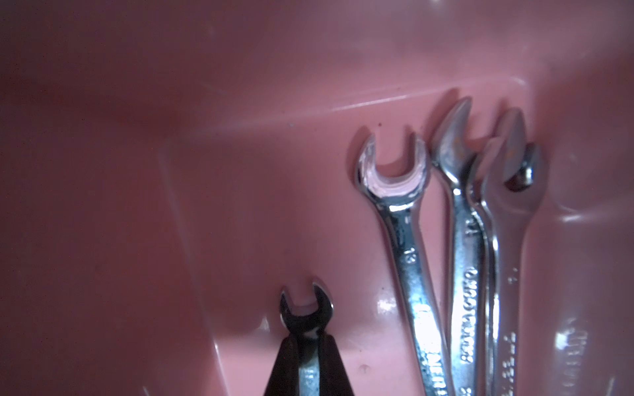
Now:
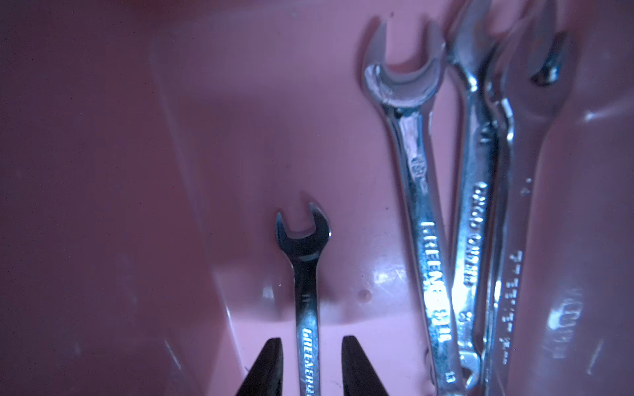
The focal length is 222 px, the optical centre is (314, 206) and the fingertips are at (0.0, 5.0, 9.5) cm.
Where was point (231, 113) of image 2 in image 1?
[231, 204]
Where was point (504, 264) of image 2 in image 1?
[499, 344]
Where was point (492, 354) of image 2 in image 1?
out of view
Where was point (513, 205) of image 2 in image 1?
[502, 292]
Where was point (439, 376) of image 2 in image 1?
out of view
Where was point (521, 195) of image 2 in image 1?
[509, 282]
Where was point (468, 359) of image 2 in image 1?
out of view
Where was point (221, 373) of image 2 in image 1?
out of view
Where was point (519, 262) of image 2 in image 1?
[514, 343]
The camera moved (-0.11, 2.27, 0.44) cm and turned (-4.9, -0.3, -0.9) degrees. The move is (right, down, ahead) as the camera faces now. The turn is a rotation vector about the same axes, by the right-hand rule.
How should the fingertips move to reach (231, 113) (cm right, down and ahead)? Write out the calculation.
Match in image 1: (231, 204)
Lens distortion: small, but non-square pixels can throw off triangulation
Depth by eye ≈ 7.9 cm
Right of the camera ≈ -2.9 cm
Down from the camera ≈ -3.1 cm
Offset = (right, down, depth) − fingertips = (-2.9, -3.1, 7.9) − (0.0, 5.0, 9.5) = (-2.9, -8.1, -1.6) cm
Between the fingers? no
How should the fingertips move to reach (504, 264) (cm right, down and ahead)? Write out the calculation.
Match in image 1: (499, 344)
Lens distortion: small
Without the rotation = (499, 344) rotated by (4.9, 0.3, 0.9) degrees = (490, 322)
Shift in y = 322 − 264 = 58 px
Pixels from centre = 322 − 206 = 116 px
Depth = (focal length × move down − pixels from centre × move ahead) / shift = (222 × 2.27 − 116 × 0.44) / 58 = (503.94 − 51.04) / 58 = 452.9 / 58 = 7.8 cm
Right of the camera = (x − centre x) × depth / focal length = (504 − 314) × 7.8 / 222 = 6.7 cm
Down from the camera = (y − centre y) × depth / focal length = (264 − 206) × 7.8 / 222 = 2.0 cm
Offset = (right, down, depth) − fingertips = (6.7, 2.0, 7.8) − (0.0, 5.0, 9.5) = (6.7, -3.0, -1.7) cm
Between the fingers? no
